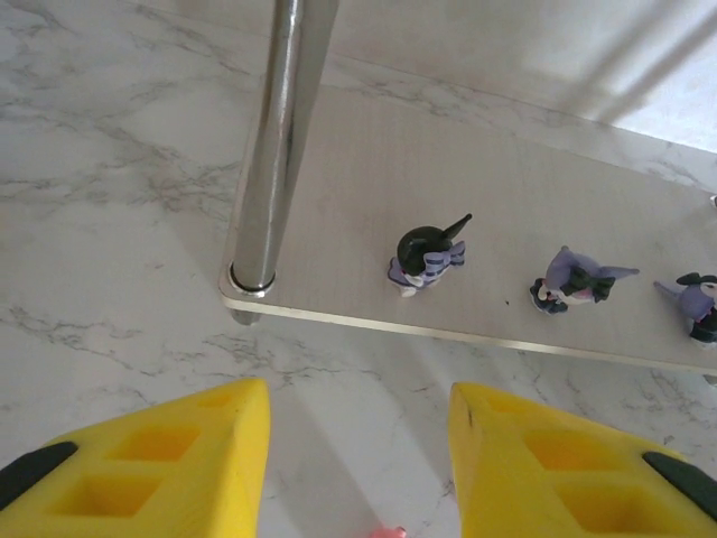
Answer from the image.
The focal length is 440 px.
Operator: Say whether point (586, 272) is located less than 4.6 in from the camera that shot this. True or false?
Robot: false
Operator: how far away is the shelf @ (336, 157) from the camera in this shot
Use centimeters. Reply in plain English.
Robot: The distance from the camera to the shelf @ (336, 157) is 33.2 cm.
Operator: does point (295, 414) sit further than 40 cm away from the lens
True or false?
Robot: false
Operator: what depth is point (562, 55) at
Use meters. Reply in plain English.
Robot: The distance between the lens and point (562, 55) is 0.482 m.
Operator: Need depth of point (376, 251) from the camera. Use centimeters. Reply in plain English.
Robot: In camera coordinates, point (376, 251) has a depth of 30.6 cm.
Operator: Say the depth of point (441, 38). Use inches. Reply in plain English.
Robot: The distance between the lens and point (441, 38) is 18.2 in.
